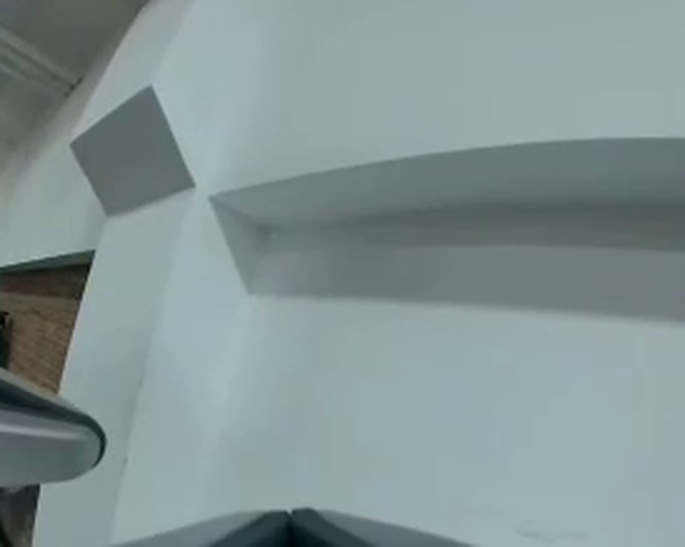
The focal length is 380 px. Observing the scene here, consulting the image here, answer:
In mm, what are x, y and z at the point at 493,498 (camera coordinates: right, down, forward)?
(208, 288, 431)

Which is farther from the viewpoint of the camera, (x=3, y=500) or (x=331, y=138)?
(x=3, y=500)

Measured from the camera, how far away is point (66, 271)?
146.3 centimetres

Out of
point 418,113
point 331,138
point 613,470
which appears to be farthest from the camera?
point 331,138

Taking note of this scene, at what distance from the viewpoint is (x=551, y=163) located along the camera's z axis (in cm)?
44.1

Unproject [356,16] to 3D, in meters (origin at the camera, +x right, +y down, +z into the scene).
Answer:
(0.038, -0.495, 0.666)

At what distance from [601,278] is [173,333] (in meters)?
0.675

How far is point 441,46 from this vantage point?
1.751 feet

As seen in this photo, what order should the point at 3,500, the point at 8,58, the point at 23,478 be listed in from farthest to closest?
the point at 8,58 → the point at 3,500 → the point at 23,478

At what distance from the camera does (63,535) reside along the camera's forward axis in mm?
551

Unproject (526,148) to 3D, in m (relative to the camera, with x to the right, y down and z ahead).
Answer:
(0.218, -0.150, 0.429)

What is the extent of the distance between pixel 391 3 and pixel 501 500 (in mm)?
819

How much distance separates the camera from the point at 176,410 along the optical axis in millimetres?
612

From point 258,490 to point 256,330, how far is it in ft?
1.019

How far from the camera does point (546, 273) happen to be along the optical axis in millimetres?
507

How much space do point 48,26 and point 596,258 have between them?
3.382 meters

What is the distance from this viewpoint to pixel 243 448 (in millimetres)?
645

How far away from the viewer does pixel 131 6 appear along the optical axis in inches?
76.48

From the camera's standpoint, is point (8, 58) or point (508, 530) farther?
point (8, 58)

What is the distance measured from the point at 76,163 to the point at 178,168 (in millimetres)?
1267

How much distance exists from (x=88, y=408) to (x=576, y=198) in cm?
94.6

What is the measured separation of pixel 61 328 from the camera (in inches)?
52.04
